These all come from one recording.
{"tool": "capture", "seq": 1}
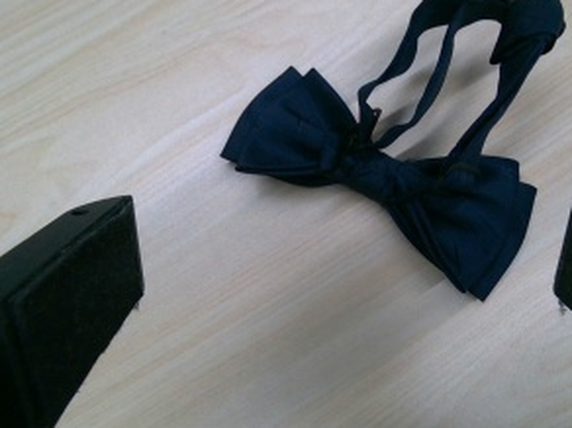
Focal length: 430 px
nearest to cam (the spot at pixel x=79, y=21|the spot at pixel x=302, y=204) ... The spot at pixel x=302, y=204.
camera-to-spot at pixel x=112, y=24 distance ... 20.0 centimetres.
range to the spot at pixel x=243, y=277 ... 17.0 centimetres.
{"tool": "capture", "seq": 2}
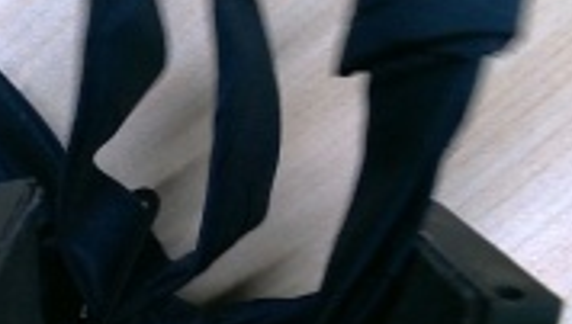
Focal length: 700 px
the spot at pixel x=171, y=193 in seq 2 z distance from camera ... 12.3 centimetres.
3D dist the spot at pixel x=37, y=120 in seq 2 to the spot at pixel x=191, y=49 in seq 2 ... 3.4 centimetres.
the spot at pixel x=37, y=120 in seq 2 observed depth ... 10.5 centimetres.
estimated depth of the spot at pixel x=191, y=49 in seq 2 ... 12.8 centimetres.
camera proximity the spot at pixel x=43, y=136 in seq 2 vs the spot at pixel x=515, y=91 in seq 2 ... The spot at pixel x=43, y=136 in seq 2.
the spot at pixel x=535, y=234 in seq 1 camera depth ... 15.6 centimetres.
